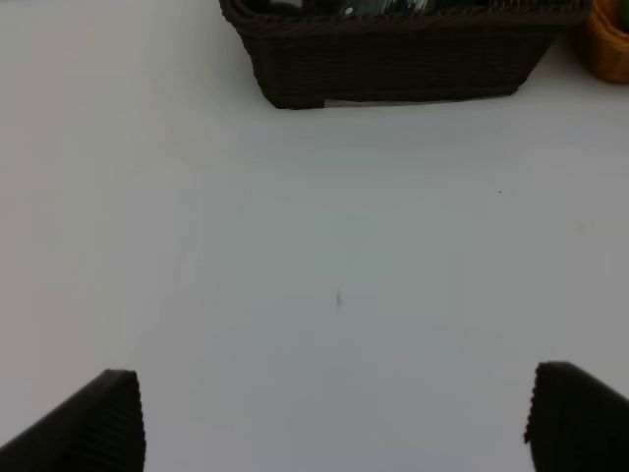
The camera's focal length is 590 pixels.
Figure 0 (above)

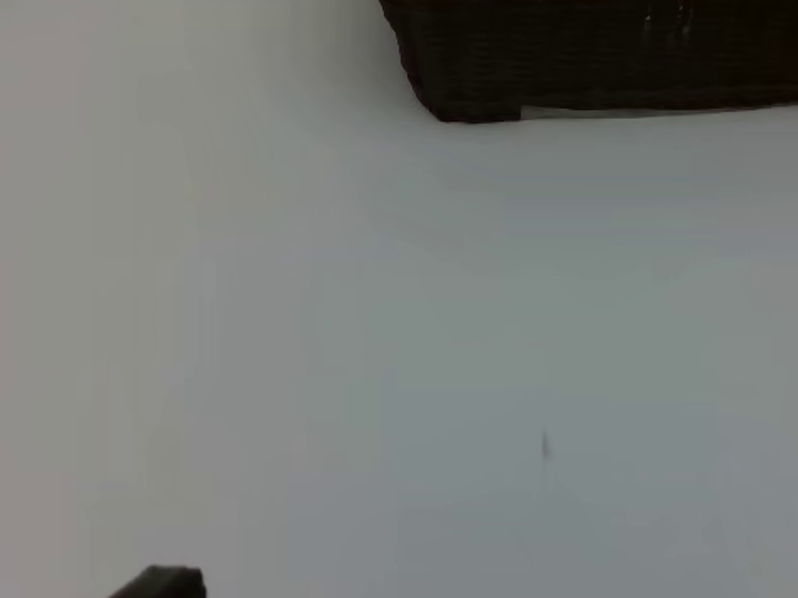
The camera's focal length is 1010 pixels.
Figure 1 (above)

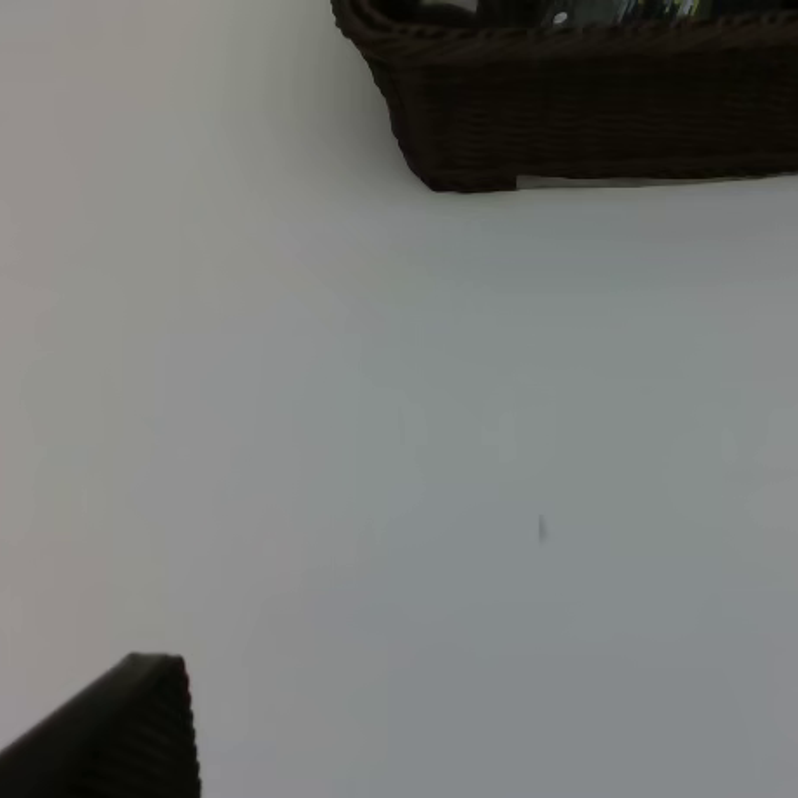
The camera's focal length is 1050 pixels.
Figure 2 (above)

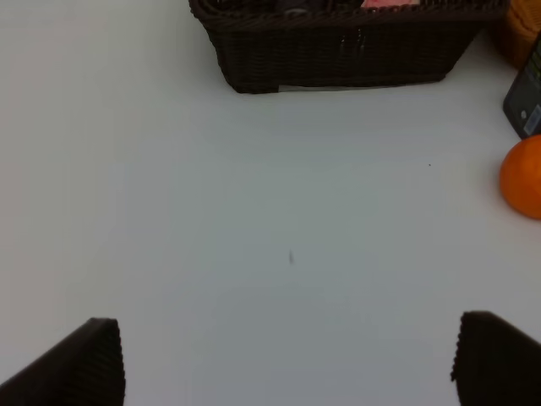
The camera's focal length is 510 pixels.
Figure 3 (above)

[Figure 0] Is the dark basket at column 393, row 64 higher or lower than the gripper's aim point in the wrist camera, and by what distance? Estimate: 1.4 cm up.
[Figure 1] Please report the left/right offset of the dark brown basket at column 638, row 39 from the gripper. About 6.1 cm to the right, I think.
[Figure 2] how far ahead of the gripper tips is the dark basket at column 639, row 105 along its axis Roughly 41.5 cm ahead of the tips.
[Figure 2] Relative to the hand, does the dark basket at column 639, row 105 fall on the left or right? Right.
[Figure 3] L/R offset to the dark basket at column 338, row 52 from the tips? Around 6.1 cm to the right.
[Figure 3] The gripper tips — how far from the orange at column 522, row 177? Estimated at 38.6 cm.
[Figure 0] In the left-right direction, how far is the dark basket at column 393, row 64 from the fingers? My estimate is 6.1 cm to the right.
